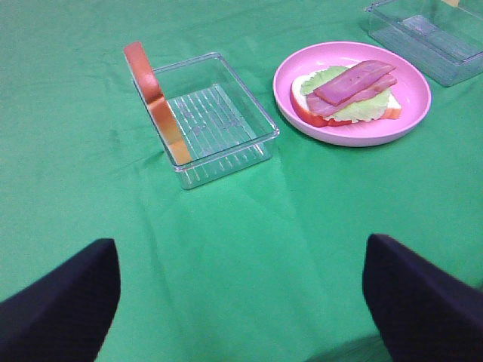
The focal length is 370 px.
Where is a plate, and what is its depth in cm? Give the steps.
Position in the image: (411, 92)
Edge pixels: (274, 94), (430, 94)
Size in the image = 430 - 274 = 156 px
Actual size ≈ 20.8 cm
Distance from the camera = focal length · actual size / size in the image = 370 · 20.8 / 156 = 49.3 cm
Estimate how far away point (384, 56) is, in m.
0.566
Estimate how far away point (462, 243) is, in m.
0.391
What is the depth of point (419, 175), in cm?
45.0
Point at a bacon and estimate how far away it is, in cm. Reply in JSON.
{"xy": [363, 75], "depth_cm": 51.3}
